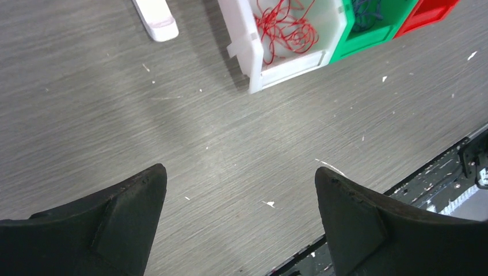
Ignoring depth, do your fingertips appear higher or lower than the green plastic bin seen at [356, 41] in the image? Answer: lower
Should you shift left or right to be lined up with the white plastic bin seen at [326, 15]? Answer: right
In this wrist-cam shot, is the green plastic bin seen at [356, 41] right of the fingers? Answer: yes
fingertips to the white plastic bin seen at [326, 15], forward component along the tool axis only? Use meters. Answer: 0.214 m
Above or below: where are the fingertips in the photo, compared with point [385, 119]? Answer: below
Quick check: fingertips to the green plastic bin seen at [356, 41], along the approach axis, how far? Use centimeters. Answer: 23.1 cm
